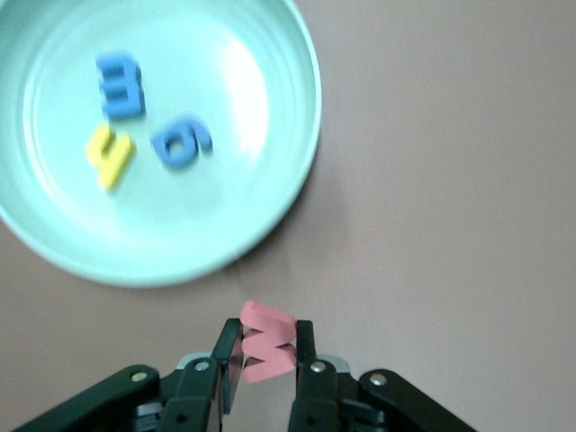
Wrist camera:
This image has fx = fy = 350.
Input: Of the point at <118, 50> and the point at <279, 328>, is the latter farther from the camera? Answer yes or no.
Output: No.
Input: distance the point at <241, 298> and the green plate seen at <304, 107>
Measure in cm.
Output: 12 centimeters.
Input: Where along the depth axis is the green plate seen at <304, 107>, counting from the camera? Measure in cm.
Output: 20 centimeters.
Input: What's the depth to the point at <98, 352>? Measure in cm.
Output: 22 centimeters.
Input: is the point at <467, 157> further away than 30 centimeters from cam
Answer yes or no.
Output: No.
